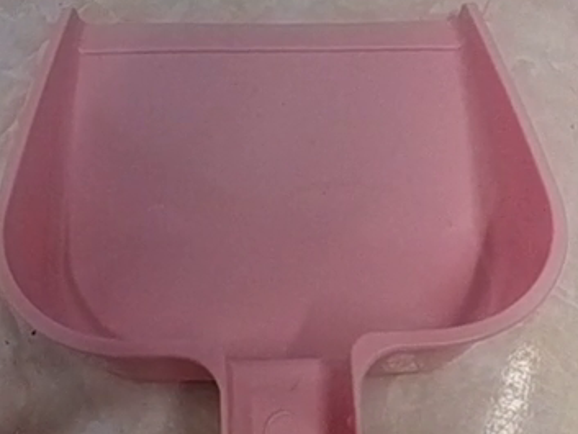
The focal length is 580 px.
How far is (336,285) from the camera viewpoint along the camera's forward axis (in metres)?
0.151

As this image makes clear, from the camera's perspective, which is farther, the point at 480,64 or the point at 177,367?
the point at 480,64

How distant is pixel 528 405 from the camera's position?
0.136 metres

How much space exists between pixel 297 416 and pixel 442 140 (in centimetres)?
10.2

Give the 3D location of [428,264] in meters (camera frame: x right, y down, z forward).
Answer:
(0.038, 0.013, 0.154)

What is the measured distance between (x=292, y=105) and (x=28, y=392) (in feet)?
0.373

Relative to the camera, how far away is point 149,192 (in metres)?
0.163

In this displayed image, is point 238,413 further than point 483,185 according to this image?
No

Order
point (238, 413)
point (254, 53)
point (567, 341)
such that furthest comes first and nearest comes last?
1. point (254, 53)
2. point (567, 341)
3. point (238, 413)

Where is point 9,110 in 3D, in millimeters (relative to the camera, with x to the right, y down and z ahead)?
(-94, -35, 176)

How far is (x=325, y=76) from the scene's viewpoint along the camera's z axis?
0.184 m

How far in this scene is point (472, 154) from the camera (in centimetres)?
17.1

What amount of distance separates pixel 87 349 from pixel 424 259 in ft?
0.299

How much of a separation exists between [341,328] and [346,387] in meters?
0.038

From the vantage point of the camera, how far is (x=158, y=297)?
0.486 feet

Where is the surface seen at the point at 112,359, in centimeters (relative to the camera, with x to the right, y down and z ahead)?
(-3.6, 2.9, 11.2)

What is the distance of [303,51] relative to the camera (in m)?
0.189

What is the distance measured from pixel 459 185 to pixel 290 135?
53mm

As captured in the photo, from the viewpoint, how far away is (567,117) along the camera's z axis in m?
0.179

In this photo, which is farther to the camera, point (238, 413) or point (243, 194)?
point (243, 194)

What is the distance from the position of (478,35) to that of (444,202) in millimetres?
62

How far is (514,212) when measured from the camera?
0.150m

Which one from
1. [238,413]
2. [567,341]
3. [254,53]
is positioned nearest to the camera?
[238,413]
